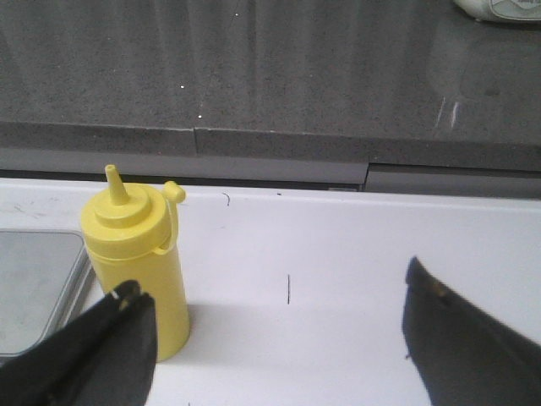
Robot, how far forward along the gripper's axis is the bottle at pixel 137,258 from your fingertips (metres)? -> About 0.153 metres.
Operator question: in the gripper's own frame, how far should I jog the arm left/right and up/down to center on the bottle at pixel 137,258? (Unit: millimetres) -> Go 93 millimetres left and 71 millimetres down.
